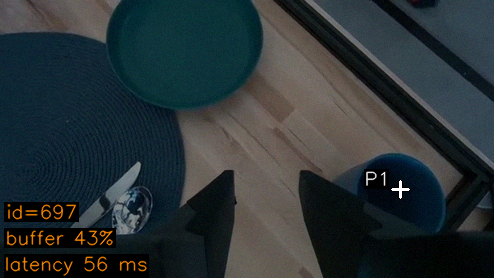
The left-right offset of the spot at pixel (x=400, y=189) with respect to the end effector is 15.4 cm to the right.
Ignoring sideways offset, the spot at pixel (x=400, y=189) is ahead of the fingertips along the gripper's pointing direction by 13.4 cm.
